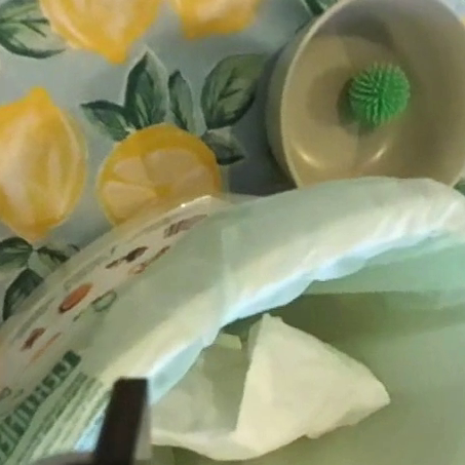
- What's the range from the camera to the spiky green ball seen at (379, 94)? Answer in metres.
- 0.481 metres
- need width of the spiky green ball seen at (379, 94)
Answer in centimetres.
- 4.4 centimetres
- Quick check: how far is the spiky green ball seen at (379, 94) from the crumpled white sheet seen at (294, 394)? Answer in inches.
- 8.9 inches
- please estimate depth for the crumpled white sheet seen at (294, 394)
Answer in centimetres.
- 36.2 centimetres
